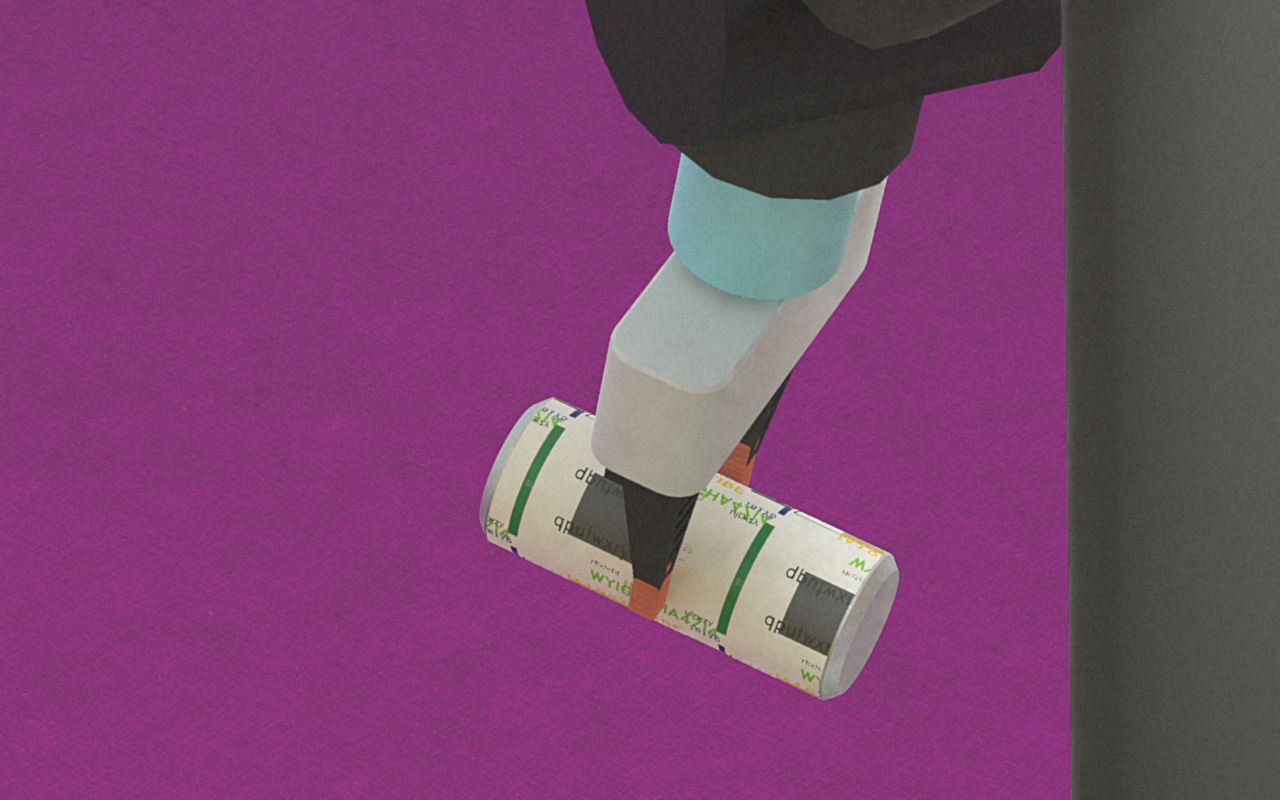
Question: Where along the depth axis is the point at [366, 409], counting from the camera? Answer in a sentence.
Answer: The point at [366, 409] appears at a camera distance of 12.5 feet.

Question: hey which is further back, the point at [1139, 562] or the can near [725, 565]
Answer in a sentence.
Answer: Ranking the point at [1139, 562] and the can near [725, 565] by depth, the farther comes out as the can near [725, 565].

Question: Which is further off, the point at [693, 286] or the point at [454, 403]? Answer in a sentence.
Answer: In terms of distance to the camera, between the point at [693, 286] and the point at [454, 403] the larger belongs to the point at [454, 403].

Question: Between the can near [725, 565] and the point at [589, 461], how far is it? Answer in a sentence.
Answer: The straight-line distance between the point at [589, 461] and the can near [725, 565] is 0.2 feet.

Question: how far away is the point at [589, 461] from the camera in this shot
Answer in a sentence.
Answer: The point at [589, 461] appears at a camera distance of 5.5 feet.

Question: Looking at this photo, what's the depth of the point at [1041, 75]? Tell me briefly.
Answer: The depth at the point at [1041, 75] is 14.0 feet.

